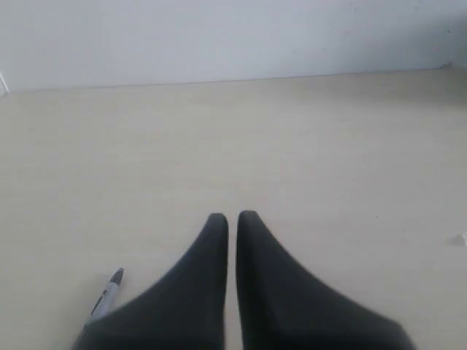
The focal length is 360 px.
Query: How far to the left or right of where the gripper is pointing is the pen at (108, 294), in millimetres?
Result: 109 mm to the left
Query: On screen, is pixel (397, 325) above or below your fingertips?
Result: below
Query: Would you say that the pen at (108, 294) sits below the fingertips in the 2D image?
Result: yes
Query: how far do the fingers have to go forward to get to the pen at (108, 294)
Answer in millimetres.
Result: 152 mm
